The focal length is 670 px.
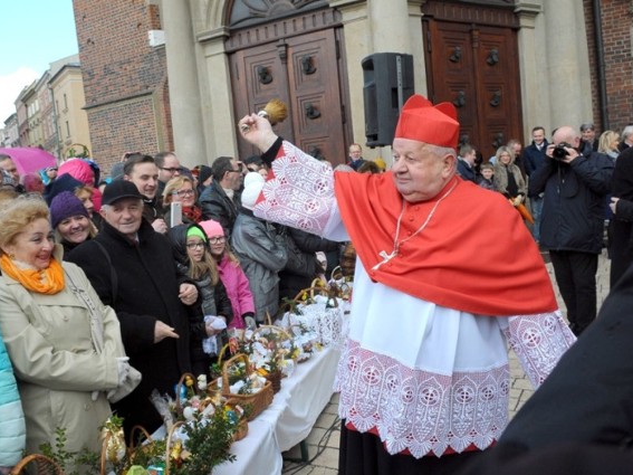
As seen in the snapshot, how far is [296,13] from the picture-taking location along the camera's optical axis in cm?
1134

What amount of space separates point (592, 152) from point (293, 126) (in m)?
6.69

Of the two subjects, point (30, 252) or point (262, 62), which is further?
point (262, 62)

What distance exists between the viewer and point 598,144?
37.7ft

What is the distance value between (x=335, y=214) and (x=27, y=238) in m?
1.44

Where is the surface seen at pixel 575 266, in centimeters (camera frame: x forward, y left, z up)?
(589, -228, -26)

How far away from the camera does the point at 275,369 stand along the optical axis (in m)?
4.40

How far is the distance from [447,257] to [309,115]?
928 cm

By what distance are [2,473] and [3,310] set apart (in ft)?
2.25

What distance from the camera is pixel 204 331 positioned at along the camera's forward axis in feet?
14.3

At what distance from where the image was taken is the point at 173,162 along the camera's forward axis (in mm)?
6559

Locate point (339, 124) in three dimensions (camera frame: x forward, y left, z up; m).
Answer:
(11.35, -0.40, 1.91)

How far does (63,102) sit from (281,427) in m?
50.5

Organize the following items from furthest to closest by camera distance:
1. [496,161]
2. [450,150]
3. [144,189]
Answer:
1. [496,161]
2. [144,189]
3. [450,150]

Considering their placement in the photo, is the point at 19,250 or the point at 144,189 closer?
the point at 19,250

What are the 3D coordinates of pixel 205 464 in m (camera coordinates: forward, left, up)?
(3.07, 0.51, -1.04)

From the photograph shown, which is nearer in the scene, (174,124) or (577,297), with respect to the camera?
(577,297)

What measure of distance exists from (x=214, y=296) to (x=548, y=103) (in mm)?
9740

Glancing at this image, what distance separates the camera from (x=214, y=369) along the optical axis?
13.9 feet

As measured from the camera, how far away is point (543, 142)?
1124 cm

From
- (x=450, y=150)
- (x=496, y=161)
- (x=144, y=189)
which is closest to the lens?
(x=450, y=150)

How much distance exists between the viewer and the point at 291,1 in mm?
11448

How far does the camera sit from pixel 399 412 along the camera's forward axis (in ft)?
8.53
